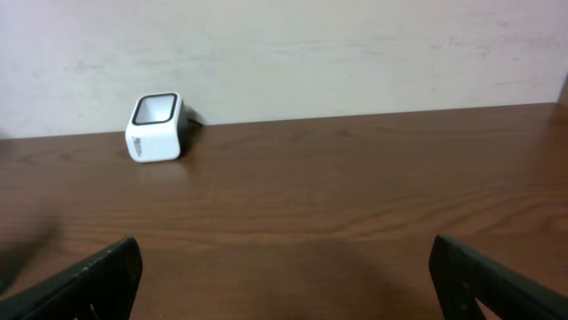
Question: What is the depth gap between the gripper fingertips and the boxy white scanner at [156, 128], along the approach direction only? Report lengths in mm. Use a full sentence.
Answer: The forward distance from the fingertips along the gripper's pointing direction to the boxy white scanner at [156, 128] is 386 mm.

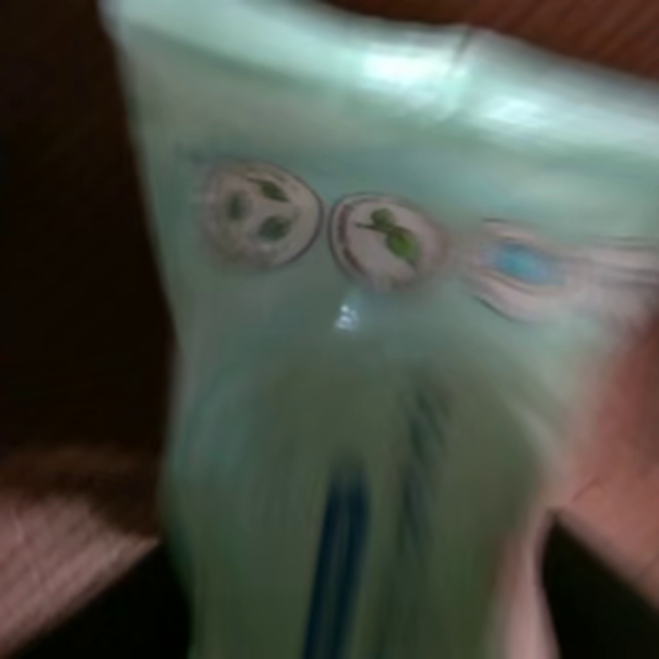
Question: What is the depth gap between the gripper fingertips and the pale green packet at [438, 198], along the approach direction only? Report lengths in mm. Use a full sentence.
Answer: The forward distance from the fingertips along the gripper's pointing direction to the pale green packet at [438, 198] is 67 mm.

